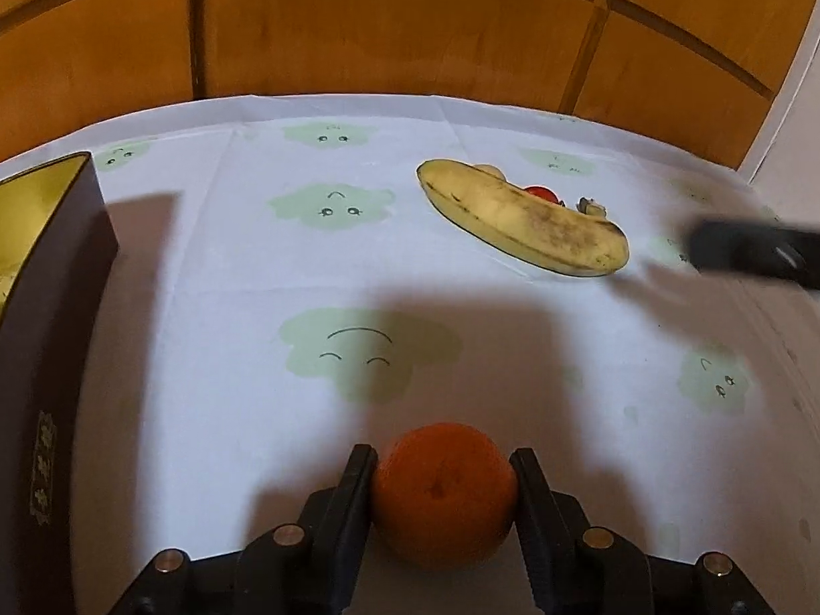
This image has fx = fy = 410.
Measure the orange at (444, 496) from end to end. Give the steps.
Physical span ≈ 3.6 cm
Opposite edges: (371, 496), (517, 496)
Span in the image = 517 − 371 = 146 px
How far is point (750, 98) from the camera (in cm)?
40.2
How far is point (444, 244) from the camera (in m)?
0.206
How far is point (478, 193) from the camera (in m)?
0.196
